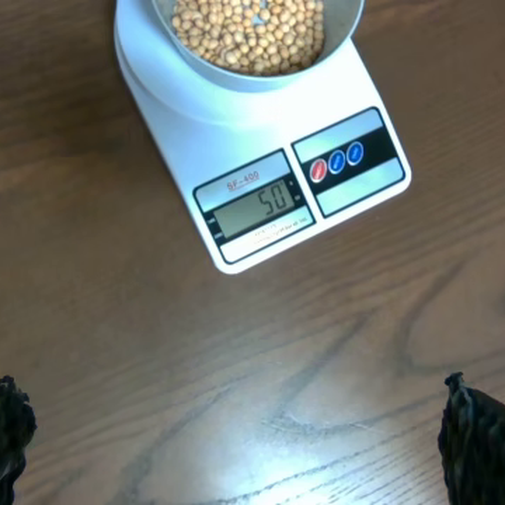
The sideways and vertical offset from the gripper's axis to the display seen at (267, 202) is 0.7 inches to the right and 1.2 inches down.
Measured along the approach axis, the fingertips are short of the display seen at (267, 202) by 8.5 inches.
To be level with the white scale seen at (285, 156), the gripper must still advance 9.1 inches.
